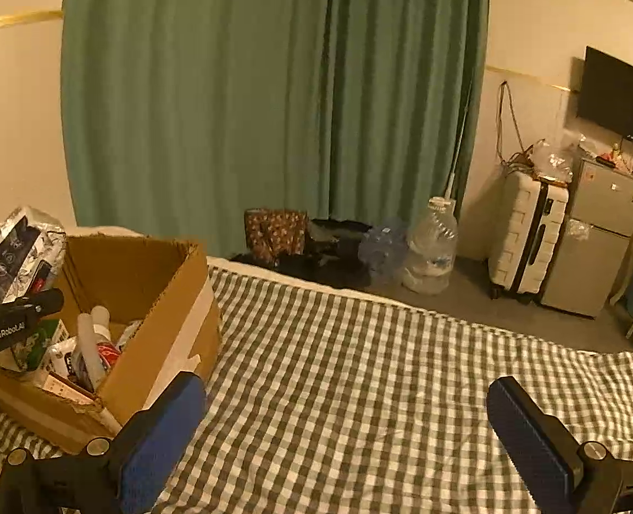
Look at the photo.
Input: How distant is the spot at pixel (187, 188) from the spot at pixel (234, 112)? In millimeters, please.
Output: 387 mm
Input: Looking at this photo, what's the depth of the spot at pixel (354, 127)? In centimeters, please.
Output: 193.8 cm
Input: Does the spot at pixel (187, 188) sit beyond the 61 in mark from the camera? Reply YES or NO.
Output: NO
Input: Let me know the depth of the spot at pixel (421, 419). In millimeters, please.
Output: 314 mm
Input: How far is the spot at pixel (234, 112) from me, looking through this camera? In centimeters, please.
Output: 126.7 cm
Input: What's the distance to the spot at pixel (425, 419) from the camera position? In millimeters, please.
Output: 313 mm
